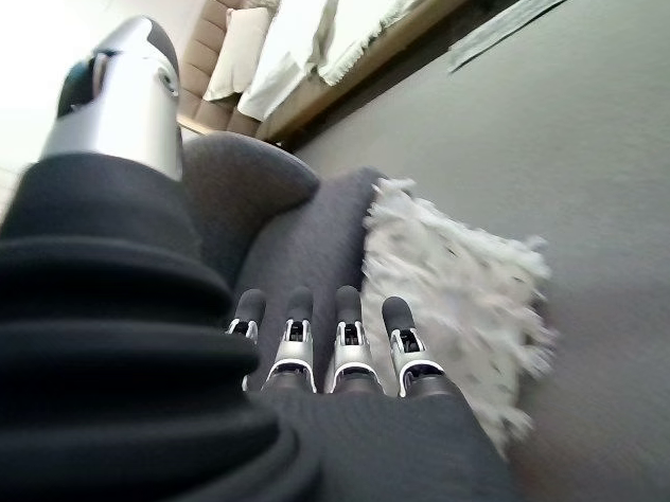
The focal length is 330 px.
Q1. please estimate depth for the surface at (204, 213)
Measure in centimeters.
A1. Around 105.2 centimeters

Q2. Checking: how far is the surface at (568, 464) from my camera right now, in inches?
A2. Around 24.7 inches

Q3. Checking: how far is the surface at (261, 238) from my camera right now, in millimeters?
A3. Around 1054 millimeters

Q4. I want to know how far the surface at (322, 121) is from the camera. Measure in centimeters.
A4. Around 195.3 centimeters

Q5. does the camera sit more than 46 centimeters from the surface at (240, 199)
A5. Yes

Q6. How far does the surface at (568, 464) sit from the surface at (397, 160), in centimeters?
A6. Around 98.7 centimeters

